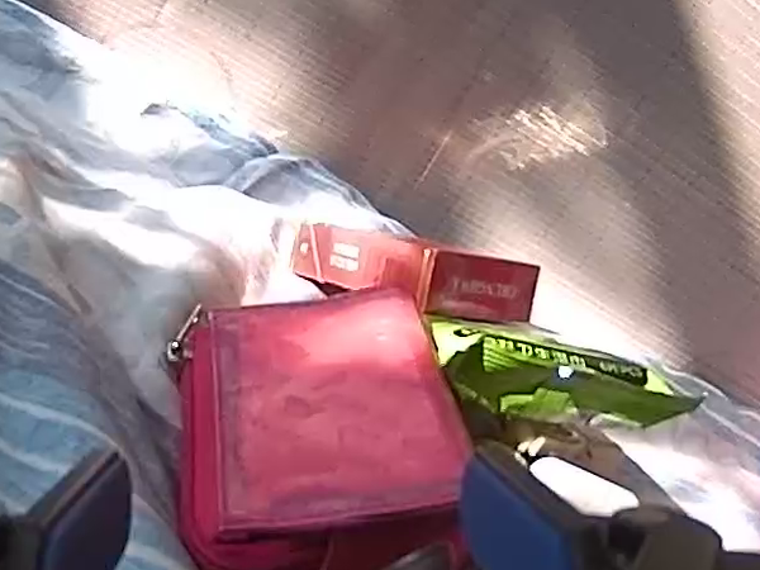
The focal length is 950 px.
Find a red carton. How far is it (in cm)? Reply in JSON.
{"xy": [446, 279], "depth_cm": 32.8}
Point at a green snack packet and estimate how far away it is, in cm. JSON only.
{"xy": [509, 371], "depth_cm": 27.1}
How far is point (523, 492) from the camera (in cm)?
12.8
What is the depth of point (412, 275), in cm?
33.0
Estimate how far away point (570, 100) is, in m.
0.433
